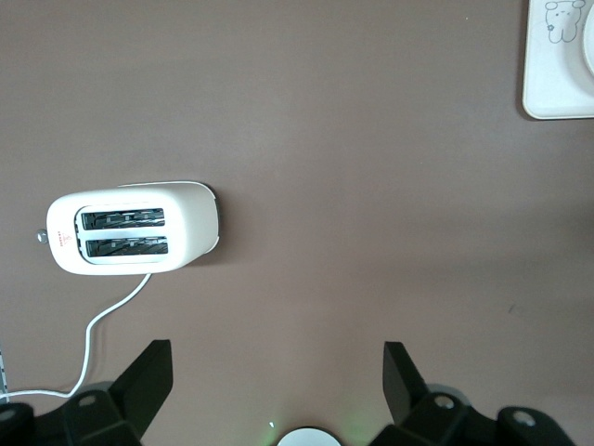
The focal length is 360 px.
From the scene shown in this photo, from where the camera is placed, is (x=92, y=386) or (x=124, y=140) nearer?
(x=124, y=140)

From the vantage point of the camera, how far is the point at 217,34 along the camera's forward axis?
62.4 centimetres

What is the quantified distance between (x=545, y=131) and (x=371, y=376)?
542 mm

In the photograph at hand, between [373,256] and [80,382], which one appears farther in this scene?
[80,382]

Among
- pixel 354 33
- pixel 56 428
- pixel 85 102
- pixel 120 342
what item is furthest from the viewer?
pixel 120 342

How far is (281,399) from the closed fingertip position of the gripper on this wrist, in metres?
0.629

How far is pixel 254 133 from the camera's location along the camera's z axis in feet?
2.118

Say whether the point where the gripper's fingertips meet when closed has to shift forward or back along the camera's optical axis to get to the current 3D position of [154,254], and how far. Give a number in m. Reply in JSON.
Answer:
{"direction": "forward", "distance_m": 0.375}

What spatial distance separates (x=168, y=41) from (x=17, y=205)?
439 mm

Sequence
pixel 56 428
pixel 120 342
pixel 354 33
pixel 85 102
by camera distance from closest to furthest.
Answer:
1. pixel 56 428
2. pixel 354 33
3. pixel 85 102
4. pixel 120 342

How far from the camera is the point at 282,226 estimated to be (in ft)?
2.192

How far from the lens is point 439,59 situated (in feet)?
1.980

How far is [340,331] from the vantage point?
692 millimetres

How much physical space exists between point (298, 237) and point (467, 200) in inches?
12.17

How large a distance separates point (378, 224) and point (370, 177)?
0.284 ft

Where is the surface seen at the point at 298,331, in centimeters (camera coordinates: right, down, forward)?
(-0.3, 20.2, 69.8)

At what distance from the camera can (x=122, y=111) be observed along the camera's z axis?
658mm

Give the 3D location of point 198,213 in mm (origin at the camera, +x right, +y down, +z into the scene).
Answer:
(-160, -22, 564)

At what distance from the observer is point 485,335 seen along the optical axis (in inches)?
26.43

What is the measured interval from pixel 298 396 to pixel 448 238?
1.397 ft

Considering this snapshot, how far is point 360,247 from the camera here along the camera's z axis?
66.3cm

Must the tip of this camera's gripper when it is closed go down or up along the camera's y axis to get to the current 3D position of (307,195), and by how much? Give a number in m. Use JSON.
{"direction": "up", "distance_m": 0.119}

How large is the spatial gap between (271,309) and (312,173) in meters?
0.272

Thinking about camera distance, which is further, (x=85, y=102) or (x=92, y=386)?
(x=92, y=386)

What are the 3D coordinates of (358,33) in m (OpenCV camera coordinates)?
(0.100, -0.328, 0.607)

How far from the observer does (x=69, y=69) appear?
0.653 meters

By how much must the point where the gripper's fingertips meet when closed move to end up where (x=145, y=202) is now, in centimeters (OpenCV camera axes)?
(-21.3, -9.8, 35.3)
